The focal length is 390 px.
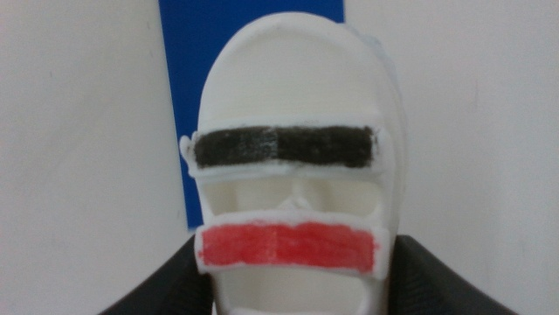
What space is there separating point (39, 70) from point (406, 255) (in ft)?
0.663

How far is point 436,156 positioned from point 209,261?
190mm

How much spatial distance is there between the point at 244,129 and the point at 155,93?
0.446 ft

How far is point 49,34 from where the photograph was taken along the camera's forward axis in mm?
205

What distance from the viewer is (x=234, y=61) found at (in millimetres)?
112

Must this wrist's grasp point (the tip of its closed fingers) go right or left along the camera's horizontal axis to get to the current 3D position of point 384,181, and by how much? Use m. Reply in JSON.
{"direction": "right", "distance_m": 0.056}

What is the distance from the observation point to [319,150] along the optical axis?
0.304 feet

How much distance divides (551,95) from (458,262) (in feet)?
0.395

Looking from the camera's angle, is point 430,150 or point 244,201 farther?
point 430,150

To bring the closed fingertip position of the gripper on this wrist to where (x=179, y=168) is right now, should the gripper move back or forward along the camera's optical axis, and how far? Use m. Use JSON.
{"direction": "forward", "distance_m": 0.106}

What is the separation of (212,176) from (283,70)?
34 mm

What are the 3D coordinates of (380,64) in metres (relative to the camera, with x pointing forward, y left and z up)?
(0.231, -0.059, 0.054)

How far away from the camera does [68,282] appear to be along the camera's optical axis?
8.88 inches

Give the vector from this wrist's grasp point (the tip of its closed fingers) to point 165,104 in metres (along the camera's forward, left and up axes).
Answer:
(0.100, 0.070, 0.060)

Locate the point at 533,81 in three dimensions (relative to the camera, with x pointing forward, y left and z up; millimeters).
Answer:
(244, -156, 46)

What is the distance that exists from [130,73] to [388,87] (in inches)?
5.73

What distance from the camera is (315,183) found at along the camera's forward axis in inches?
3.85

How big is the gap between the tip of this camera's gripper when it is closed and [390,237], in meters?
0.144

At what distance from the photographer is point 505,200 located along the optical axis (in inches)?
10.06

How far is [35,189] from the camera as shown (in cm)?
21.4

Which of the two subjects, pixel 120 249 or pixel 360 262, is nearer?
pixel 360 262

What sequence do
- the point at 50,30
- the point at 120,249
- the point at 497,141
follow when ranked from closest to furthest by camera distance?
the point at 50,30
the point at 120,249
the point at 497,141

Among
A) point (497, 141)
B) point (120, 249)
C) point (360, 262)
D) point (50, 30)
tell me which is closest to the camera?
point (360, 262)

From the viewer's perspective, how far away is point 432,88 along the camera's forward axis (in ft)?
0.782

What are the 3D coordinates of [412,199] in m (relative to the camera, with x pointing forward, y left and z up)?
(0.249, -0.083, -0.027)

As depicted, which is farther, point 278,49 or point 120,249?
point 120,249

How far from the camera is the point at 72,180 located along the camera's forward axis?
21.7 centimetres
